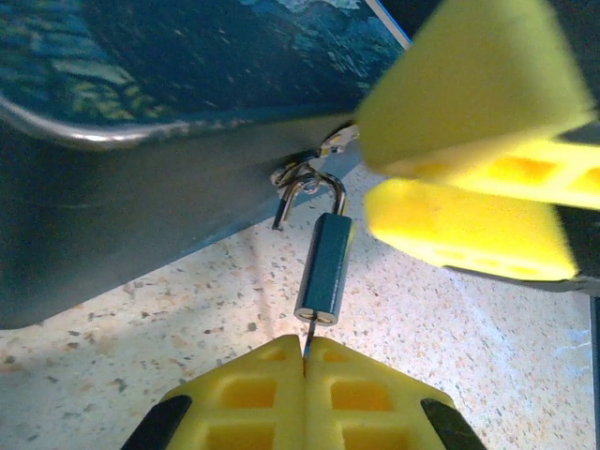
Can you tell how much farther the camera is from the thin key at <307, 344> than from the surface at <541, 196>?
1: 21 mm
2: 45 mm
1
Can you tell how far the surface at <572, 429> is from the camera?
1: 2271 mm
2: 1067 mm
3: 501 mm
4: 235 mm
4
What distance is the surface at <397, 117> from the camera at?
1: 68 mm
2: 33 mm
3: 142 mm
1
